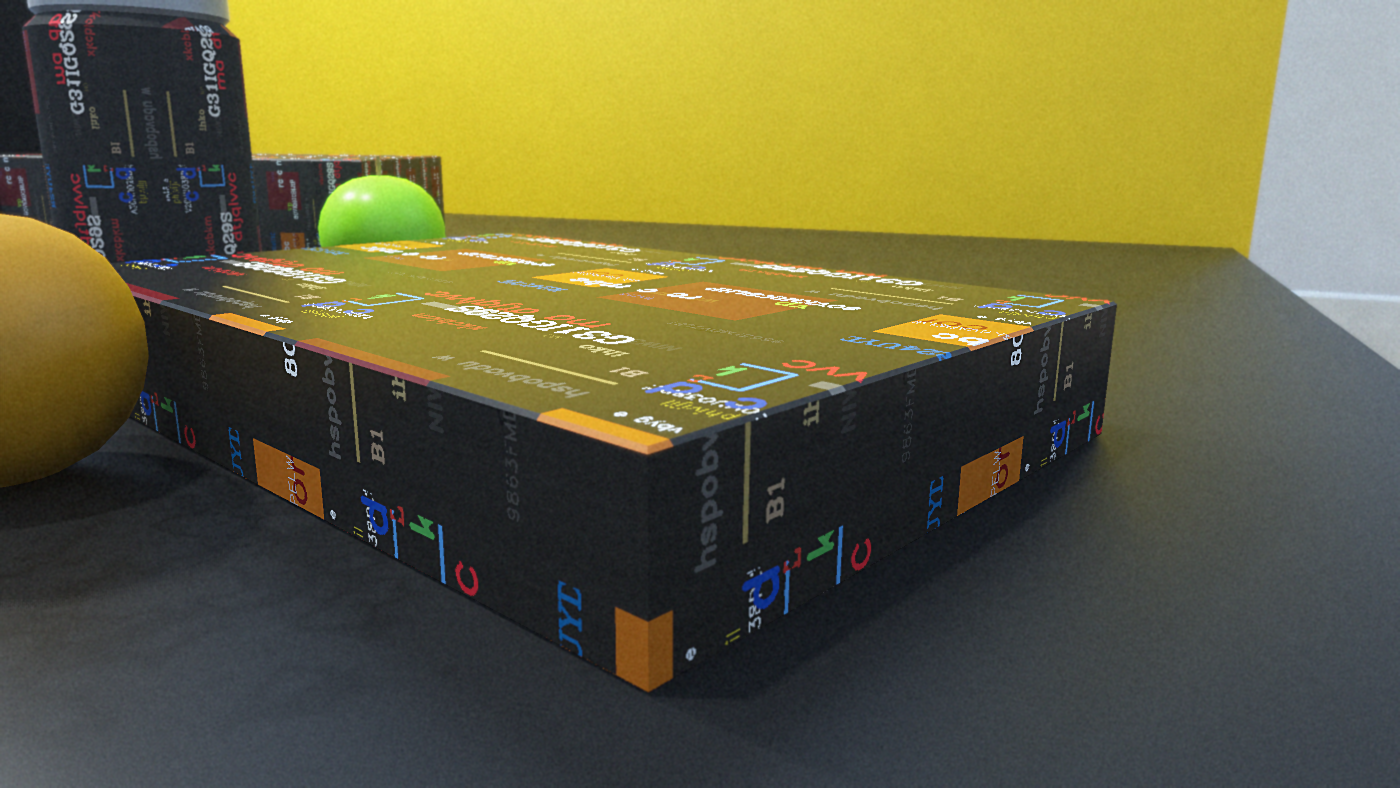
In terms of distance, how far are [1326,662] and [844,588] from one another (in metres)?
0.07

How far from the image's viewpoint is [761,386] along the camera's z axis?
15.8cm

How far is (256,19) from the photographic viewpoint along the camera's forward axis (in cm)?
102.9

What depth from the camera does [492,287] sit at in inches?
10.24

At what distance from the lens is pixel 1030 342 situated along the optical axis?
21.2 cm

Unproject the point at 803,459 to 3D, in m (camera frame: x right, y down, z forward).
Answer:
(0.016, 0.010, 0.154)

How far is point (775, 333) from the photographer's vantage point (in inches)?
7.96

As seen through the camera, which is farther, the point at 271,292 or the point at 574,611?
the point at 271,292

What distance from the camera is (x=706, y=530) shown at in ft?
0.45

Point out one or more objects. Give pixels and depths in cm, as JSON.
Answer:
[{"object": "box", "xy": [616, 418], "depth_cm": 13.9}]

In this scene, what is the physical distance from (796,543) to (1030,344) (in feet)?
0.29

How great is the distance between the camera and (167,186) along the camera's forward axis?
36.9cm

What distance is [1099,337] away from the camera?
244 millimetres

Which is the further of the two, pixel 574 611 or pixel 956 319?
pixel 956 319

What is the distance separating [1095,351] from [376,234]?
0.34 metres

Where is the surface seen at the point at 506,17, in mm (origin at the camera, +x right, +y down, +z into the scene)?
(-185, -359, 923)

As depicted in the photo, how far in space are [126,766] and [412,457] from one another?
0.205 ft

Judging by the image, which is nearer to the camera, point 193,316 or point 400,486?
point 400,486
